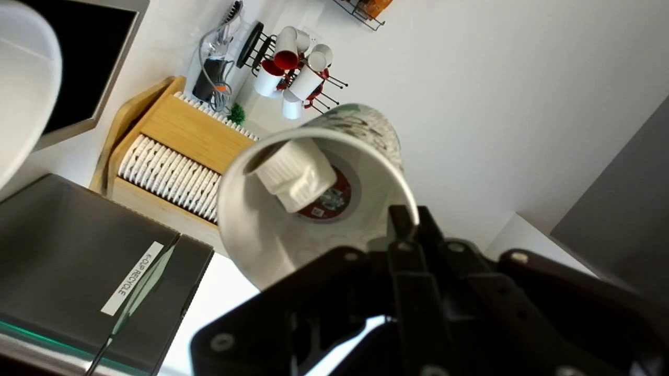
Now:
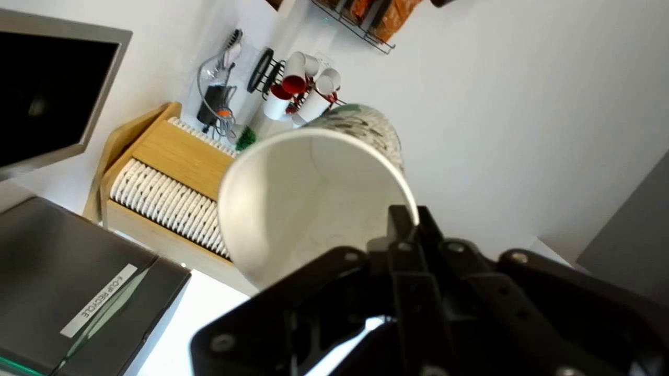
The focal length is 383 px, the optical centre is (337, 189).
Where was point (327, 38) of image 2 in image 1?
[314, 12]
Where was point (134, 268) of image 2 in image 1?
[160, 246]
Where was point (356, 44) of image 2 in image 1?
[344, 19]
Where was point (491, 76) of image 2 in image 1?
[476, 55]
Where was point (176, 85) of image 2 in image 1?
[178, 59]
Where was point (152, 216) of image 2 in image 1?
[163, 194]
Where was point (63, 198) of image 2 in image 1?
[73, 176]
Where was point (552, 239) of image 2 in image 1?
[530, 213]
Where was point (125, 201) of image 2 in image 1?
[134, 179]
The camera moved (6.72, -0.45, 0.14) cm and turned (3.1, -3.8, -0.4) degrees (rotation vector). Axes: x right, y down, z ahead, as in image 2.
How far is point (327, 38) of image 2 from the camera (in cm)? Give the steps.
In image 1: (314, 12)
Lens distortion: small
With the camera's turn undone = (314, 12) rotated by (-3.1, 3.8, 0.4) degrees = (341, 37)
Parallax in x = 341 - 327 = 14 px
Pixels from centre = 341 - 337 = 4 px
Depth = (focal length * move right - pixels from centre * move ahead) / parallax = (383 * 6.72 - 4 * 0.14) / 14 = (2573.76 - 0.56) / 14 = 2573.2 / 14 = 183.8 cm
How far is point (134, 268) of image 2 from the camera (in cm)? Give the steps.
In image 1: (160, 246)
Lens distortion: small
With the camera's turn undone = (160, 246) rotated by (-3.1, 3.8, 0.4) degrees = (188, 264)
Parallax in x = 188 - 134 = 54 px
Pixels from centre = 188 - 337 = -149 px
Depth = (focal length * move right - pixels from centre * move ahead) / parallax = (383 * 6.72 - (-149) * 0.14) / 54 = (2573.76 - (-20.86)) / 54 = 2594.62 / 54 = 48.0 cm
